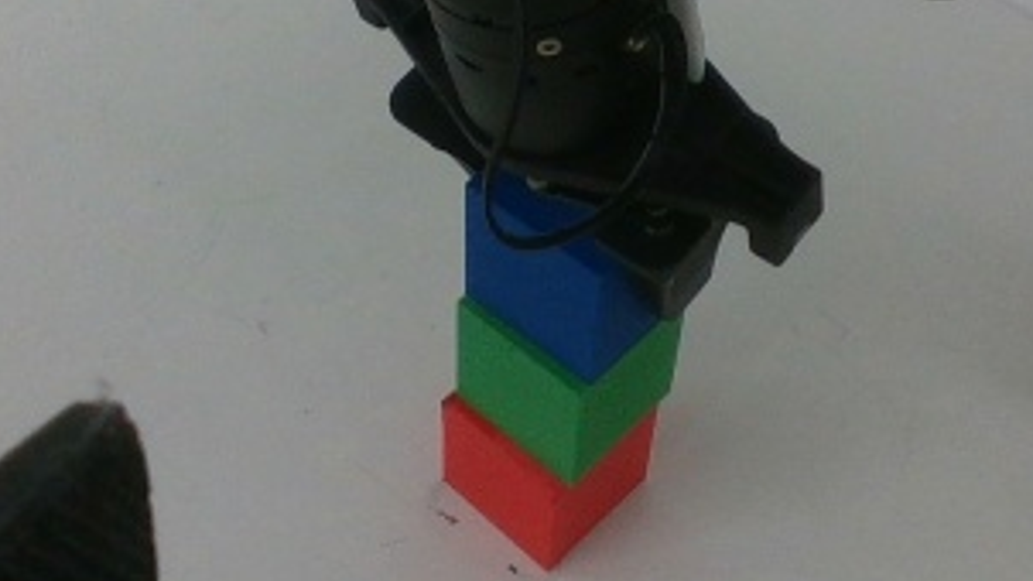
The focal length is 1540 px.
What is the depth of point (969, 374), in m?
0.580
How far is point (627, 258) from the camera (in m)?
0.404
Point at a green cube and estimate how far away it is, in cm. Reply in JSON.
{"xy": [566, 418], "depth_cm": 45.5}
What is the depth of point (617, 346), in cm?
44.2
